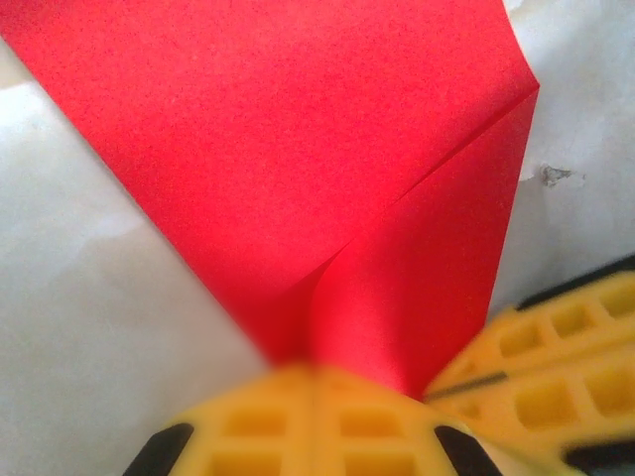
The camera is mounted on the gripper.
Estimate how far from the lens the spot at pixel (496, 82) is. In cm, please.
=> 9.9
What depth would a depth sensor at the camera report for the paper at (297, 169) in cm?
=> 8.4
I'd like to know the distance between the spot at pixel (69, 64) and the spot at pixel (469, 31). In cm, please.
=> 8.7
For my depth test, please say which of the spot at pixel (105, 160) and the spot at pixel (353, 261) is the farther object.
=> spot at pixel (353, 261)
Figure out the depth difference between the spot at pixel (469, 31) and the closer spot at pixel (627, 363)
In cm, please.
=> 2.4
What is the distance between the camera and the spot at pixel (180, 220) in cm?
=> 7.8
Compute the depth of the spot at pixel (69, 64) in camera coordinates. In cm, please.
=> 6.6
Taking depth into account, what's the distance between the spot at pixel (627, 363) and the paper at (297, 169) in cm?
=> 7.2
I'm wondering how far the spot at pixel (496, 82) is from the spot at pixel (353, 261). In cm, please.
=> 5.9
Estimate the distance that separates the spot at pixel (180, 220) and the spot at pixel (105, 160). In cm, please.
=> 1.7
